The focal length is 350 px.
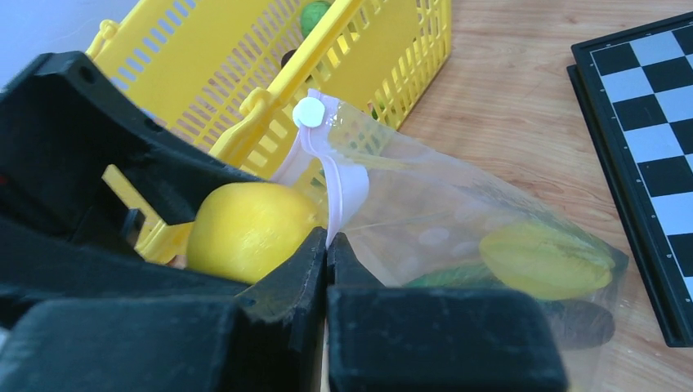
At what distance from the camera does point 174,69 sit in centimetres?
48.6

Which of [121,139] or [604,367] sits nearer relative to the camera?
[121,139]

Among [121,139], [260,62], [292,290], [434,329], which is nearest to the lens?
[434,329]

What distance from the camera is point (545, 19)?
46.8 centimetres

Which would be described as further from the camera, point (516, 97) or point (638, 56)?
point (516, 97)

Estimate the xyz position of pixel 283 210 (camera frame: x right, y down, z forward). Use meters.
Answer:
(-0.026, 0.007, 0.154)

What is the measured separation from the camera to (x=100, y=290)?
11.3 cm

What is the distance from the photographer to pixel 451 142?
17.79 inches

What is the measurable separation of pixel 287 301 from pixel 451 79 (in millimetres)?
481

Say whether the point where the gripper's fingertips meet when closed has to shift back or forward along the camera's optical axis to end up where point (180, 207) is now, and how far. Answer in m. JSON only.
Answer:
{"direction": "forward", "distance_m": 0.044}

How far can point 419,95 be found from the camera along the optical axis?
1.564 feet

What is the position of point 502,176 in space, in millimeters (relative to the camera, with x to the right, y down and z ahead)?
(187, -20, 408)

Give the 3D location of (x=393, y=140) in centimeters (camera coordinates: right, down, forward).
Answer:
(2.9, -3.1, 20.5)

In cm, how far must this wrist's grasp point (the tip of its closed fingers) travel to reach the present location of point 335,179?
2.5

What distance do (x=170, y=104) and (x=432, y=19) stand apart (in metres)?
0.373

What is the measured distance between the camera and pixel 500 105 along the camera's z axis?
445 millimetres

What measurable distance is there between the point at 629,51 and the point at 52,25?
2.859 ft

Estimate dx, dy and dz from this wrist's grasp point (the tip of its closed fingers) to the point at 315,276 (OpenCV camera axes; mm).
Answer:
(-2, 4, -55)

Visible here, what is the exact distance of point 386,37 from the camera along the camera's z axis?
0.351 m

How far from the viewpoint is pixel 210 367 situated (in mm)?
32

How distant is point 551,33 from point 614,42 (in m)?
0.091

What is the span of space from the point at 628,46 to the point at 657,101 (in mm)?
75

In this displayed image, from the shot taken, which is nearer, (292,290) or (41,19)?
(292,290)

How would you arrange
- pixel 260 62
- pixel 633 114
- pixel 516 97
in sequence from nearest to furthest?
pixel 633 114 < pixel 516 97 < pixel 260 62

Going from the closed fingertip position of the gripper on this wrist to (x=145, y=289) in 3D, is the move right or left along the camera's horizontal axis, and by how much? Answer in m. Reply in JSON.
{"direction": "left", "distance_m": 0.064}

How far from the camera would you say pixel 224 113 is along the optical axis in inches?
22.32

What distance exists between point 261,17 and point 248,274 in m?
0.514
